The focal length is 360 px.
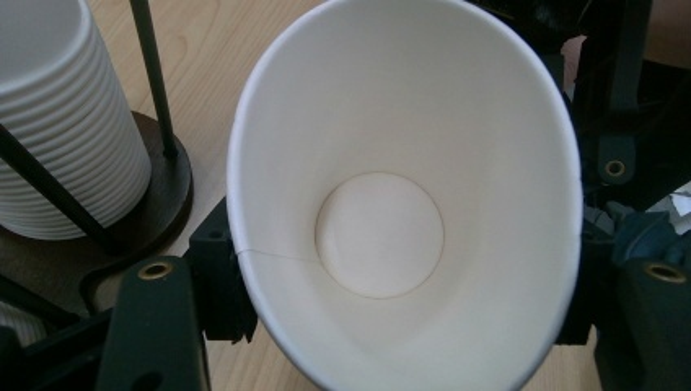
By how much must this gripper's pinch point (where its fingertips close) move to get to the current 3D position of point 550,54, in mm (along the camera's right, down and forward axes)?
(63, -52, 14)

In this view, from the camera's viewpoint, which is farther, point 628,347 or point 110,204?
point 110,204

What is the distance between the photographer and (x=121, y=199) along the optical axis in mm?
179

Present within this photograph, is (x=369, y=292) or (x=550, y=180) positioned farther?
(x=369, y=292)

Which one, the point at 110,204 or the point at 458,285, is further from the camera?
the point at 110,204

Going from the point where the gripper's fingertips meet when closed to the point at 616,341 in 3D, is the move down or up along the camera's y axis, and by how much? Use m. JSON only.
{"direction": "down", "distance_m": 0.026}

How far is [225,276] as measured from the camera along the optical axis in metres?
0.073

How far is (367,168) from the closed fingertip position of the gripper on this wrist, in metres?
0.025

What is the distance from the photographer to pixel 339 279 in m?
0.127

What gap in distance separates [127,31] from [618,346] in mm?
338

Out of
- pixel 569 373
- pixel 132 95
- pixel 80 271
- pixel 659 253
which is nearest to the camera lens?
pixel 80 271

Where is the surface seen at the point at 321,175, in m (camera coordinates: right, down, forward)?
(-0.008, -0.007, 0.118)

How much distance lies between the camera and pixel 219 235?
0.075 meters

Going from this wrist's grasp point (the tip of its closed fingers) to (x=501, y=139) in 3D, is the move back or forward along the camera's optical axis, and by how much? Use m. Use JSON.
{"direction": "back", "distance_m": 0.026}

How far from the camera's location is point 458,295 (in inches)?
3.66

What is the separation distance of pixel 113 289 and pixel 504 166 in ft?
0.634

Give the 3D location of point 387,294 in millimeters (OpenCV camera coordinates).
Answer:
(14, 34, 123)

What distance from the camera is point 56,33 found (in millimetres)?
113

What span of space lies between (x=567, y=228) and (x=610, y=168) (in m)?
0.060

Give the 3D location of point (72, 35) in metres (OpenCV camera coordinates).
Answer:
(-0.092, -0.054, 0.118)

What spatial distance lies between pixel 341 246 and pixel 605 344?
0.270 ft

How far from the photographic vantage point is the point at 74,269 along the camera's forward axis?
17.1cm

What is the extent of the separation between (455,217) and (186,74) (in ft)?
0.776

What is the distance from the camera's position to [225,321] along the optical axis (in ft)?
0.249

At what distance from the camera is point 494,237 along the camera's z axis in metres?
0.090

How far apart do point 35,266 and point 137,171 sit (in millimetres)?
63

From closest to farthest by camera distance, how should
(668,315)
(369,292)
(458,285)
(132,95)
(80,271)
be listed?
(668,315) → (458,285) → (369,292) → (80,271) → (132,95)
